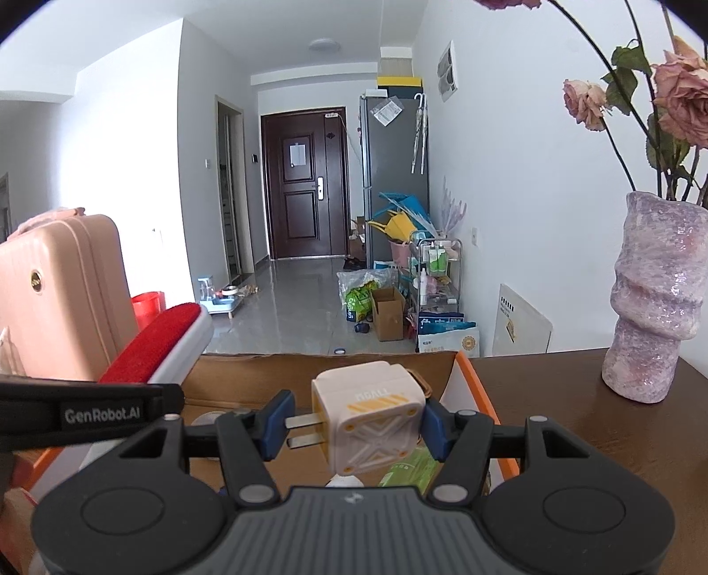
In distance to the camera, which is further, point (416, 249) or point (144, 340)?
point (416, 249)

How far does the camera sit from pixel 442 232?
2.01 metres

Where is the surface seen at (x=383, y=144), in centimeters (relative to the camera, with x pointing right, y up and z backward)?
(23.1, 145.4, -246.1)

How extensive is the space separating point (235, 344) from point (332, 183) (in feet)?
9.31

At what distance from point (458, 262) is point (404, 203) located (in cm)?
77.1

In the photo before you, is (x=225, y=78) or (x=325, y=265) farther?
(x=325, y=265)

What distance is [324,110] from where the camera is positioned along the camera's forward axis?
147.44 inches

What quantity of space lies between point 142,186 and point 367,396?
2.85m

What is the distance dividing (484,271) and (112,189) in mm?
2900

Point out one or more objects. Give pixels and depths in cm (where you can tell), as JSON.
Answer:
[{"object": "cream plug adapter", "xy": [370, 420], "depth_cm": 11.3}, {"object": "green packet", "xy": [405, 471], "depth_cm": 21.3}, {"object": "mauve vase", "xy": [655, 305]}]

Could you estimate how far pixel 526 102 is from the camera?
82.0cm

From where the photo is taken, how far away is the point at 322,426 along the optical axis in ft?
0.39

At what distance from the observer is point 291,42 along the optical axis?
99.11 inches

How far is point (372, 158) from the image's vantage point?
2520 millimetres

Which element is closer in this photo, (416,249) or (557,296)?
(557,296)

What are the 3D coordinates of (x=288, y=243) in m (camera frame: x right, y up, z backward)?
(-0.942, 1.063, -4.474)

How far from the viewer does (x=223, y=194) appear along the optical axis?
10.339 ft

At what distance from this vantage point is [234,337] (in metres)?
2.31
